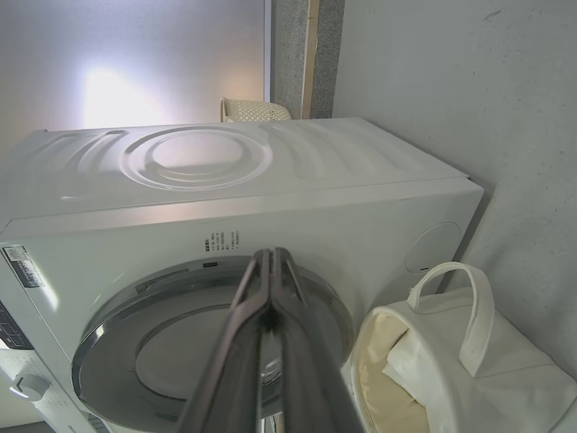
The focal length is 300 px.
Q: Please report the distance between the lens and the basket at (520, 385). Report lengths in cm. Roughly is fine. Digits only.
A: 40
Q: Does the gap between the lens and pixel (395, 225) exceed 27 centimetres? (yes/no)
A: Yes.
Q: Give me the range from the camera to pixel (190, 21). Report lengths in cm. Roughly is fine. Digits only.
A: 112
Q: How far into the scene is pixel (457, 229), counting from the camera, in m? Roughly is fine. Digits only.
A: 0.55
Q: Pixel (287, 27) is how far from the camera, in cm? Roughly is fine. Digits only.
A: 107
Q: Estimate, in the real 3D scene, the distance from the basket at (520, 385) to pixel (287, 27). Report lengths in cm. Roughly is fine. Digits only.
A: 118
